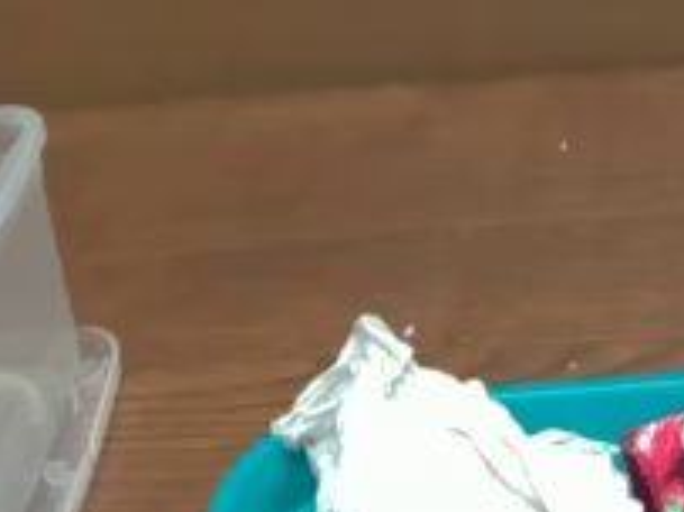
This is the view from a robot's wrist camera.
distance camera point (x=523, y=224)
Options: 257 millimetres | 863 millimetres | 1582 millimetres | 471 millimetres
471 millimetres
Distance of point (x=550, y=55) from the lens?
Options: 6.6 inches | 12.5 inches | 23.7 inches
23.7 inches
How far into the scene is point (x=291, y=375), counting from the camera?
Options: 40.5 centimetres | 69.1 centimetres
40.5 centimetres
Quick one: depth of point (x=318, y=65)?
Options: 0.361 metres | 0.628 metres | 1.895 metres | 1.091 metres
0.628 metres
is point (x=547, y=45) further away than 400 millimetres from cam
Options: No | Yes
Yes
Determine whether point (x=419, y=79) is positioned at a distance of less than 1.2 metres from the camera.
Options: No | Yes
Yes
